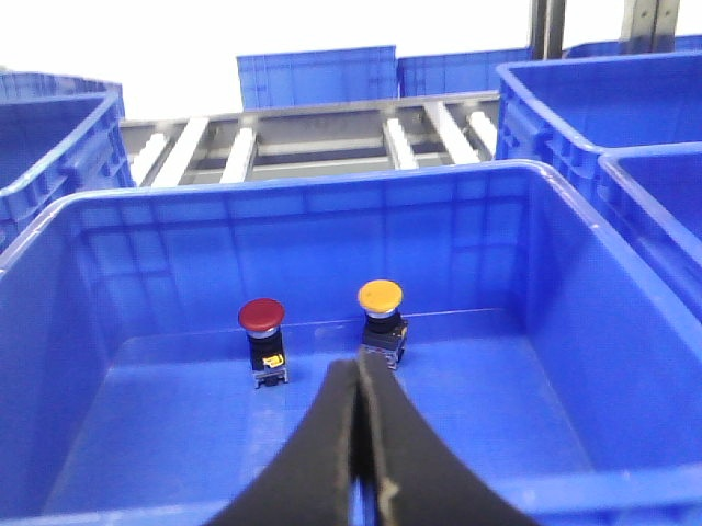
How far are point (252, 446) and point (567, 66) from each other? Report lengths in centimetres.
Around 62.7 centimetres.
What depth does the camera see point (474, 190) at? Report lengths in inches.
It's roughly 18.6 inches from the lens.
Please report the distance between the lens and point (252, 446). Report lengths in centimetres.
The depth is 43.1 centimetres.
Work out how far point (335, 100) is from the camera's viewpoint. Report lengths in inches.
It's about 55.7 inches away.
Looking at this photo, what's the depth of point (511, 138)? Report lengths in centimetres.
I'd say 68.7 centimetres.
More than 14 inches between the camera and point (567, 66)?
yes
